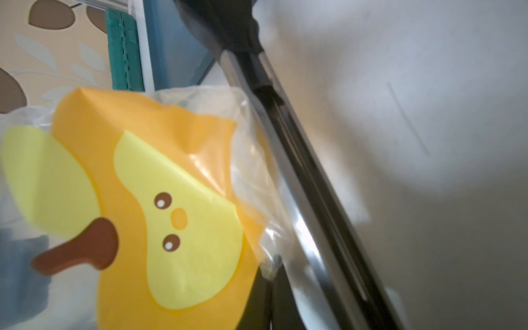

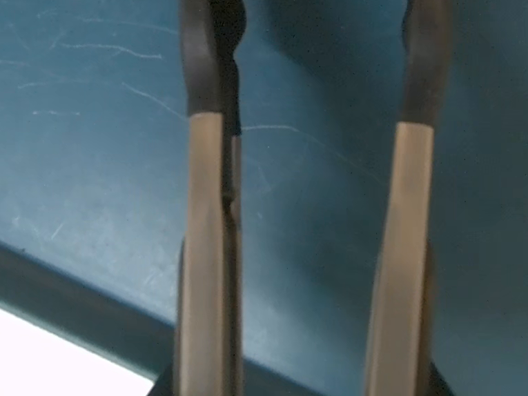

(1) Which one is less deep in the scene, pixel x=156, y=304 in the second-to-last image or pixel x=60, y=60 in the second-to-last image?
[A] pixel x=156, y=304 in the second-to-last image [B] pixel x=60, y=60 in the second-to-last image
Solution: A
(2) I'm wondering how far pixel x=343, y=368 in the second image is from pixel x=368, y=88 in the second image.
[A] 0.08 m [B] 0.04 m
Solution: A
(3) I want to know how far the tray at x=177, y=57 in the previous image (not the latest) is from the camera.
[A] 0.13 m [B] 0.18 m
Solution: B
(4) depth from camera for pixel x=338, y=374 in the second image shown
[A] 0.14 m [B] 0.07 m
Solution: A
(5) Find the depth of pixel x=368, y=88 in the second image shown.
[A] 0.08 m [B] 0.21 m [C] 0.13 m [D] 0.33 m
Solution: C
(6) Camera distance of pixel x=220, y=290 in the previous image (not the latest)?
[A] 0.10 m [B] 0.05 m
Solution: A
